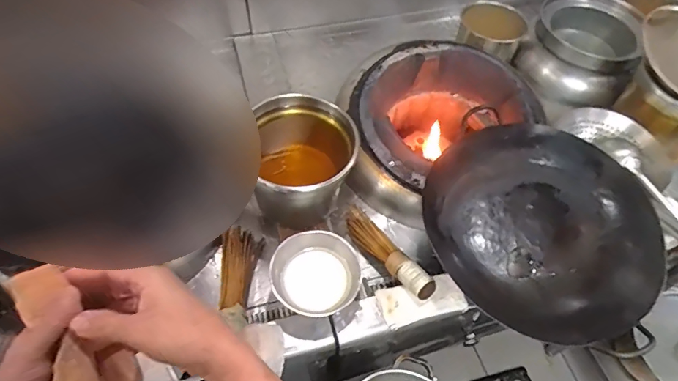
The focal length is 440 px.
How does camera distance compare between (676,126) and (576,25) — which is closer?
(676,126)

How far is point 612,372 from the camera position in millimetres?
1450

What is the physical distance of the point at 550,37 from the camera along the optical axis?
132.4cm

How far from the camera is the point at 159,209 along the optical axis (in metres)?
1.297

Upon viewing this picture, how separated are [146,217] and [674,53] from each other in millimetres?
1456

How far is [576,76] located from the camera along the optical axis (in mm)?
1322

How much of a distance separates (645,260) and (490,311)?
294mm

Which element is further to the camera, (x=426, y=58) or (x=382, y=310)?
(x=426, y=58)

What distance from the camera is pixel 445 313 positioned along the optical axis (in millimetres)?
875

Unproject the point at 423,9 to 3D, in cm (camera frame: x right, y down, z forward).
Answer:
(28.7, -61.2, 148.2)

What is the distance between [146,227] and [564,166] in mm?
1149

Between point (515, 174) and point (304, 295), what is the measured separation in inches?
20.85

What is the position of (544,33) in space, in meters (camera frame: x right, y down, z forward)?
(0.631, -0.483, 1.344)

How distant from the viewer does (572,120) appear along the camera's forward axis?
3.639 ft

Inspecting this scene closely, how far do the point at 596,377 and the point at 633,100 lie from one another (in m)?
1.032

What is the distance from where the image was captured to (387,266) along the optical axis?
912 millimetres

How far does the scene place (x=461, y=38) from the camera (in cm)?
133.6

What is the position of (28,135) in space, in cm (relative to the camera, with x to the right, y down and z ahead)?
(-87.3, -15.3, 122.8)

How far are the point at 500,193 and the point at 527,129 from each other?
149 mm

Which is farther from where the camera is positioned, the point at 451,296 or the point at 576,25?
the point at 576,25

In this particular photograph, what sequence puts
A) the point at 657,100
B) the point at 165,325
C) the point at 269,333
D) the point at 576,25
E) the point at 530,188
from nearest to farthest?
the point at 165,325, the point at 269,333, the point at 530,188, the point at 657,100, the point at 576,25

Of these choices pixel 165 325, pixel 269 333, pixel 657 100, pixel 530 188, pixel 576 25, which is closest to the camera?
pixel 165 325

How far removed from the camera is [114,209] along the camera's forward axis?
125.0 cm
